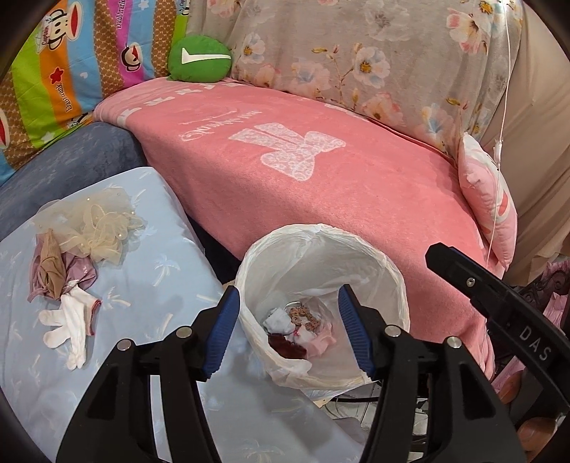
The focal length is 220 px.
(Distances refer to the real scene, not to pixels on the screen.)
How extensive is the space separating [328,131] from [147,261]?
572 millimetres

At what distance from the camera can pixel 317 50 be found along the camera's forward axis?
2.219 ft

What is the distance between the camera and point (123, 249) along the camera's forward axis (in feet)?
0.859

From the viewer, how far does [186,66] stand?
2.547 feet

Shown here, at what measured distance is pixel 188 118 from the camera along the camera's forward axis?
49.9 cm

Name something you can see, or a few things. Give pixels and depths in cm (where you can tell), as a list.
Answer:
- white glove [70, 322]
- green round cushion [200, 59]: 78.0 cm
- floral pillow [356, 53]: 62.0 cm
- pale blue pillow [150, 271]: 25.5 cm
- small pink cushion [490, 203]
- white plastic bag [388, 271]: 32.5 cm

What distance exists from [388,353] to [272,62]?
1.141m

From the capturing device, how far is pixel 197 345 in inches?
2.88

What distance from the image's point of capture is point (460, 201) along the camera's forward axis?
50.1 cm

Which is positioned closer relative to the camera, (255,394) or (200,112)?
(255,394)

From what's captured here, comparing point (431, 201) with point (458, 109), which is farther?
point (458, 109)

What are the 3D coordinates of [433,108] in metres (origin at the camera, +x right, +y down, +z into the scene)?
(0.562, -0.488, 0.620)

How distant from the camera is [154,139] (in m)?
0.469

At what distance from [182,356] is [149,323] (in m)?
0.205

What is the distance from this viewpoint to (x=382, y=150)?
1.932 ft

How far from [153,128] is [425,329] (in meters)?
0.822

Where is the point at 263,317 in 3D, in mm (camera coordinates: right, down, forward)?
(-58, 186, 458)

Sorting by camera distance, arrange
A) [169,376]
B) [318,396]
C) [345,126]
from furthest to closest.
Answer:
[345,126] → [318,396] → [169,376]
